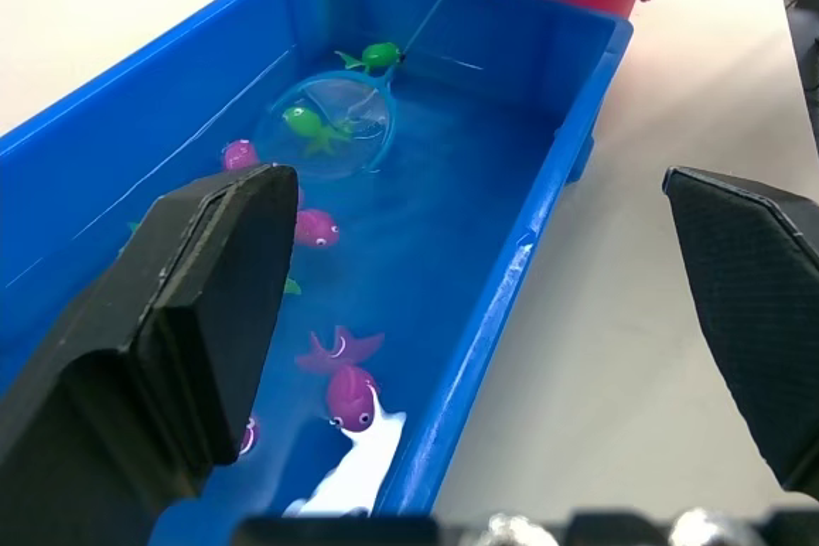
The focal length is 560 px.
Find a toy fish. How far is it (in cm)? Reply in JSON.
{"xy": [350, 399], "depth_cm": 19.9}
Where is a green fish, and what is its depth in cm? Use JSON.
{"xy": [378, 55], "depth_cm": 32.8}
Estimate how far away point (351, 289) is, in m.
0.234
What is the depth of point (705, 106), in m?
0.376
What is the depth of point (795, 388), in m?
0.066
